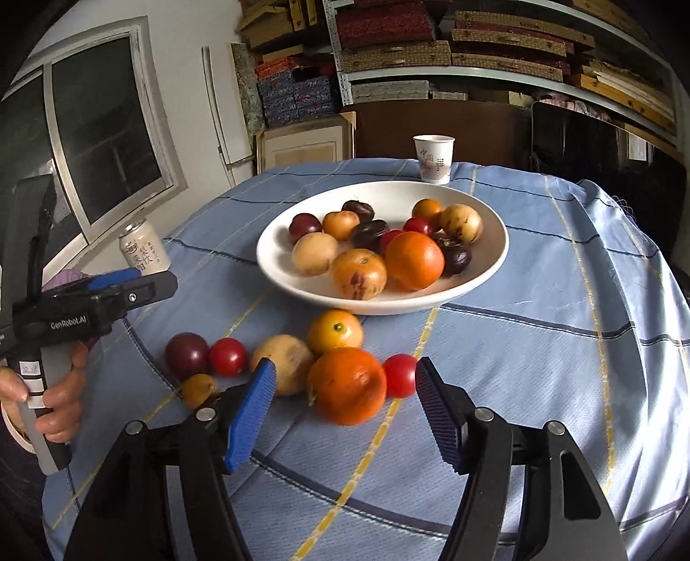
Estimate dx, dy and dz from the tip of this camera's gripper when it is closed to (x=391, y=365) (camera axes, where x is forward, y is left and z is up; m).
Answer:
(0.023, -0.025, -0.006)

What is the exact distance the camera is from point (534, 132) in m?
0.739

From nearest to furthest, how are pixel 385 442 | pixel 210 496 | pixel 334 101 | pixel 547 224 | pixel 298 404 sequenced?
pixel 210 496 < pixel 385 442 < pixel 298 404 < pixel 547 224 < pixel 334 101

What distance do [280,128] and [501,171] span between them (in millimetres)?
1357

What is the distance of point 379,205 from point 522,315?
238mm

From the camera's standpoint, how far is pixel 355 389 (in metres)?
0.128

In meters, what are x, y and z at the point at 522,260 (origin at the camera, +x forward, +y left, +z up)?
(0.239, -0.189, 0.037)

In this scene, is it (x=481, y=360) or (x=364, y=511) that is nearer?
(x=364, y=511)

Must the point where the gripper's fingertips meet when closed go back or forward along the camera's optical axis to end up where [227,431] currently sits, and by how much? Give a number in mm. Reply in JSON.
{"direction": "back", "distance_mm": 60}

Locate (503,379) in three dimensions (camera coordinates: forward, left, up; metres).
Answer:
(0.150, -0.106, -0.058)

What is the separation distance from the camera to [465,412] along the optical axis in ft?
0.249

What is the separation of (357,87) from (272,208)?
1.134 metres

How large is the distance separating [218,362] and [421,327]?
0.507 feet

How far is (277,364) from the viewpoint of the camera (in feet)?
0.515

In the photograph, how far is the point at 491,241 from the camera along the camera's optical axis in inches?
9.02

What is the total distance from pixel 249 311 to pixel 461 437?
219 mm

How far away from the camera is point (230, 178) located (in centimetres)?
140.0

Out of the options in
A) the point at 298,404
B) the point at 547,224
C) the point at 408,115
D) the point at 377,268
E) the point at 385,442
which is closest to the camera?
the point at 385,442

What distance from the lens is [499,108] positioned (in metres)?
0.811

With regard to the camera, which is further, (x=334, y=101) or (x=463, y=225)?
(x=334, y=101)

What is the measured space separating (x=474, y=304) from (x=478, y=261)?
4.2 centimetres

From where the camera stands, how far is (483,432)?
0.066 m

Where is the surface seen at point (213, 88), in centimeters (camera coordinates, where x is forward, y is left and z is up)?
(102.5, 76.2, 117.4)

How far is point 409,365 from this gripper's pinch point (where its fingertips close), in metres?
0.042

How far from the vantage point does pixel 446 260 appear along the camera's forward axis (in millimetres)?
215

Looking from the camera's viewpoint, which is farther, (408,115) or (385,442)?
(408,115)

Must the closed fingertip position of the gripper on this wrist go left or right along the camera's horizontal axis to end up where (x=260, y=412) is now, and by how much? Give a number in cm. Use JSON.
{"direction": "left", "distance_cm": 3.5}
